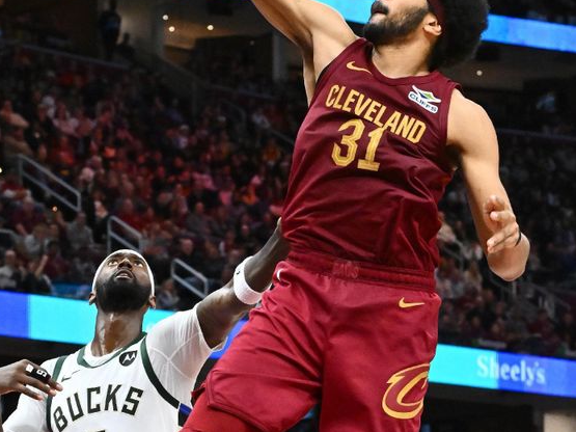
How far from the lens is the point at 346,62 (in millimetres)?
4634

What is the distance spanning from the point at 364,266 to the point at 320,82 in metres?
0.59

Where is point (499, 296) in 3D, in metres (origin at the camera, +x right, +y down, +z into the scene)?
(3.32, 1.26, 24.00)

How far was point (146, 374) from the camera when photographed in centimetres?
597

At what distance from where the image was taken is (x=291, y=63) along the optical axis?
32160 mm

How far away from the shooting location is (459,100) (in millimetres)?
4609

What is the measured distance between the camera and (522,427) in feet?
85.4

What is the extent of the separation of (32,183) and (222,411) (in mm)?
16508

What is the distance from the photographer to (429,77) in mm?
4648

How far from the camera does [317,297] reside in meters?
4.43

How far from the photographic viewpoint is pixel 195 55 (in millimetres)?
30665

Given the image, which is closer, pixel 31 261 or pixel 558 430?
pixel 31 261

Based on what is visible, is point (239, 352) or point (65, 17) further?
point (65, 17)

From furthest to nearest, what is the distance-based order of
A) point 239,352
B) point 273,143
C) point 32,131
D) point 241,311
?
1. point 273,143
2. point 32,131
3. point 241,311
4. point 239,352

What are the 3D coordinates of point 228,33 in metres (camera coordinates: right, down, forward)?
(-1.22, -3.75, 31.46)

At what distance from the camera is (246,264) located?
17.8 feet

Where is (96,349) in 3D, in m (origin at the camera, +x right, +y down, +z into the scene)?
(-0.77, 0.54, 6.20)

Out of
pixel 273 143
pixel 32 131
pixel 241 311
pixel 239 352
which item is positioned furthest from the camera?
pixel 273 143

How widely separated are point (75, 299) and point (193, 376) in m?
11.8

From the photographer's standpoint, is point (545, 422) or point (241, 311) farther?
point (545, 422)

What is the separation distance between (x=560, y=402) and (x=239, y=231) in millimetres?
7716

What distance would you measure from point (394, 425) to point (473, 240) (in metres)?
20.3

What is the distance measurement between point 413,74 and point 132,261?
6.37ft
